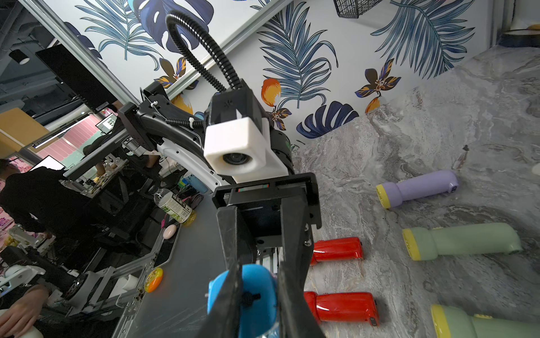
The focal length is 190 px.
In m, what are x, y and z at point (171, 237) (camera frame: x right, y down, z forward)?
(-0.356, 0.265, 0.743)

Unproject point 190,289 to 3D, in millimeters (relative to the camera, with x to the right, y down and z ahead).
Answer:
(-198, 320, 524)

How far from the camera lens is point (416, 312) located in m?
0.267

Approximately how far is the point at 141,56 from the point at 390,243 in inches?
30.80

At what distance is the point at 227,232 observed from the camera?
0.148 metres

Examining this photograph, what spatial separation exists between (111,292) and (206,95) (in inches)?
31.37

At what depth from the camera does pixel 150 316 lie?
540 millimetres

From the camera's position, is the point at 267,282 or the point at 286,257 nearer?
the point at 267,282

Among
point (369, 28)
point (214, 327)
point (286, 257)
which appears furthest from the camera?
point (369, 28)

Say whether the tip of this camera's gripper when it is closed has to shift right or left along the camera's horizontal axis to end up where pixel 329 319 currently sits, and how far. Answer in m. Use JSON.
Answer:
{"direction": "right", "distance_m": 0.106}

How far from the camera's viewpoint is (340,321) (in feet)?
0.971

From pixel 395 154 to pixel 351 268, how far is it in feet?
0.891

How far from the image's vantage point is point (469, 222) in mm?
297

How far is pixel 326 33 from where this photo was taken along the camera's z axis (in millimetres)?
552

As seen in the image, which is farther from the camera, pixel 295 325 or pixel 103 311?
pixel 103 311

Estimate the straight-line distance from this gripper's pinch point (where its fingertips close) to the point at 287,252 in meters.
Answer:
0.034

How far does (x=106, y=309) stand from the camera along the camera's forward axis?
0.654 meters

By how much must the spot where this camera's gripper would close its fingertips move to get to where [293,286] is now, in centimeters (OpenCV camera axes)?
(1.2, -0.4, -1.8)

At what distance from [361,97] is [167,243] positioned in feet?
2.898

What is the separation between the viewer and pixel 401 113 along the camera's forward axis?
518mm

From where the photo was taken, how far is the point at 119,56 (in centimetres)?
57.9

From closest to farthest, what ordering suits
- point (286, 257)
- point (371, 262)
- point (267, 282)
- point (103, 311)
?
point (267, 282) → point (286, 257) → point (371, 262) → point (103, 311)

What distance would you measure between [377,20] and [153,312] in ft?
3.307

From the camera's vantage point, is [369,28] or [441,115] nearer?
[441,115]

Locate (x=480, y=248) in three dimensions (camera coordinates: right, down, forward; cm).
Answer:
(30.5, 10.7, 26.3)

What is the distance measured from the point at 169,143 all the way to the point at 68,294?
2.513 ft

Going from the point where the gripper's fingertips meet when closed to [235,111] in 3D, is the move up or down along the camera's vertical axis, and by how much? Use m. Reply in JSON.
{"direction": "up", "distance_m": 0.083}
